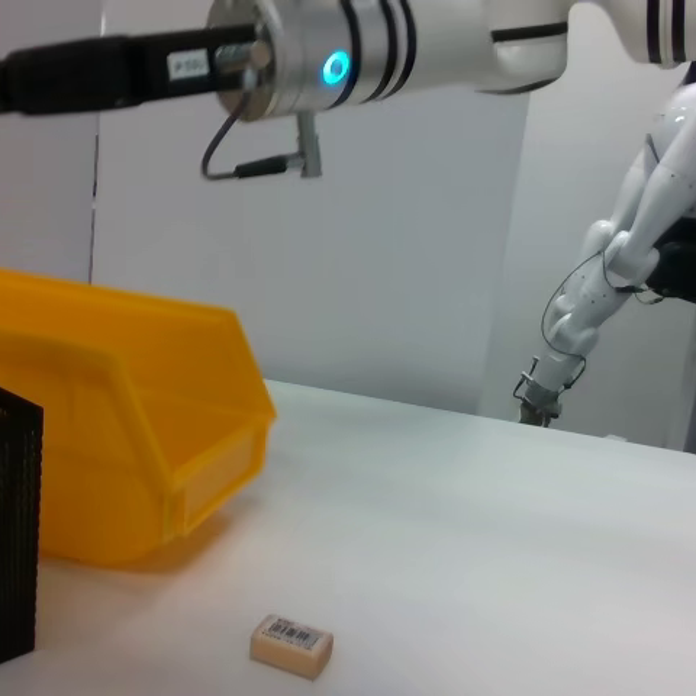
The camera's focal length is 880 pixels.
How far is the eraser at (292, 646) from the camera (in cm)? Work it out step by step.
Physical size ≈ 3.4 cm
Opposite edges: (254, 634), (328, 658)
Size in pixels = √((328 − 254)² + (658 − 634)²) = 78 px
Depth = focal length × physical size / size in pixels = 880 × 3.4 / 78 = 38.4 cm
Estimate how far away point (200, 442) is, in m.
0.545
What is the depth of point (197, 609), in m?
0.429
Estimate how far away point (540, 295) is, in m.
2.432
